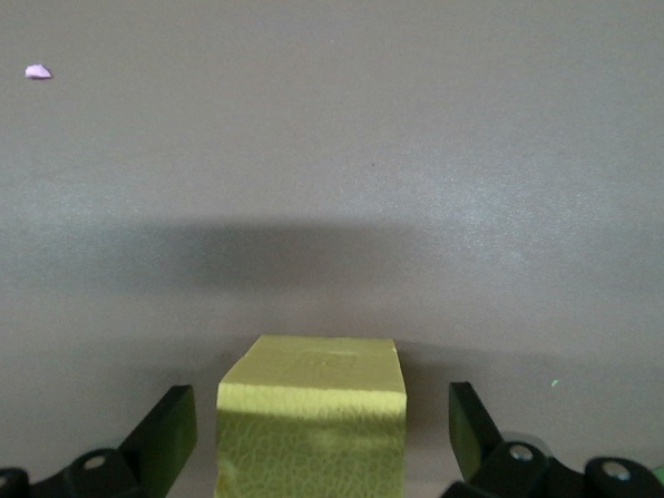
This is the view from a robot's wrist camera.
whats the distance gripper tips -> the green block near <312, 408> 1.4 in
